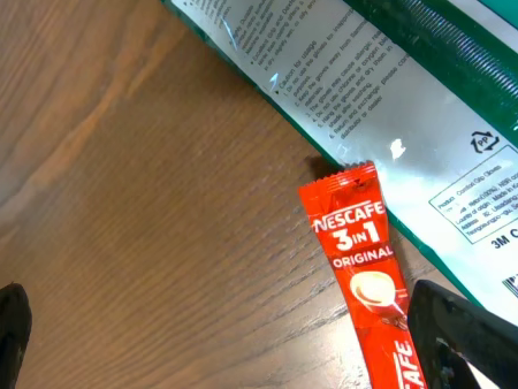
Horizontally, the orange packet is offset from the gripper to the right.
Only counting the approach direction, the orange packet is forward of the fingertip plane by 7.0 centimetres.
